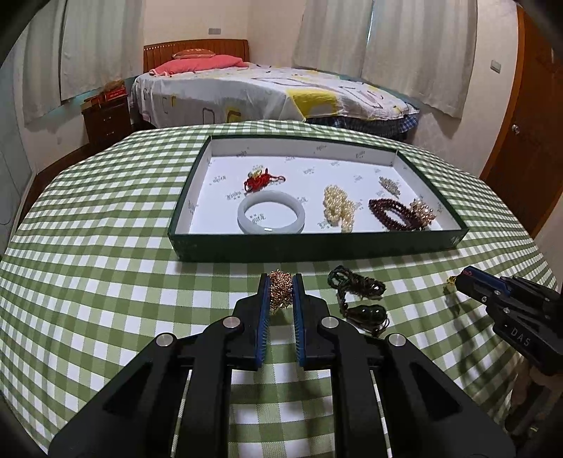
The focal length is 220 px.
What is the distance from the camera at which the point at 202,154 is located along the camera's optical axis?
26.1cm

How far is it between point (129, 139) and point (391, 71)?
70.15 inches

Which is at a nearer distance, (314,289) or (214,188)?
(314,289)

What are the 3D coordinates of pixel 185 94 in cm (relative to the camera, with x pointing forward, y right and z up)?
(81.3, -45.7, 62.9)

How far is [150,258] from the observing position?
17.3 cm

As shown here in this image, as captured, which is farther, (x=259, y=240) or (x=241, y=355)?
(x=259, y=240)

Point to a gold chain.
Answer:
(280, 291)

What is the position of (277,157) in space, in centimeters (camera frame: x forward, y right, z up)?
(32.5, -0.7, 10.8)

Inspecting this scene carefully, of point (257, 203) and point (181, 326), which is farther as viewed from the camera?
point (257, 203)

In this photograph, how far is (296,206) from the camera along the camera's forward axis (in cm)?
23.2

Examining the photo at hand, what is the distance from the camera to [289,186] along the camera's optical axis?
27.2cm

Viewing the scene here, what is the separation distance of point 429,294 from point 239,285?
180 millimetres

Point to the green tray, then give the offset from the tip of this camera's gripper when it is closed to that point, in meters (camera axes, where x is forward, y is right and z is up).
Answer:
(317, 247), offset (0.046, 0.029, 0.019)

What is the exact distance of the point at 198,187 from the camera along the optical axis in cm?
24.1

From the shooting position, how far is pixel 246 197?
23.2 cm

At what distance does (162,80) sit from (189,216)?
1.43 m

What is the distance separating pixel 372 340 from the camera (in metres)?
0.07

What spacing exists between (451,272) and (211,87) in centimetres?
89.9

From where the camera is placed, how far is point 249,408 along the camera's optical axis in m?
0.10
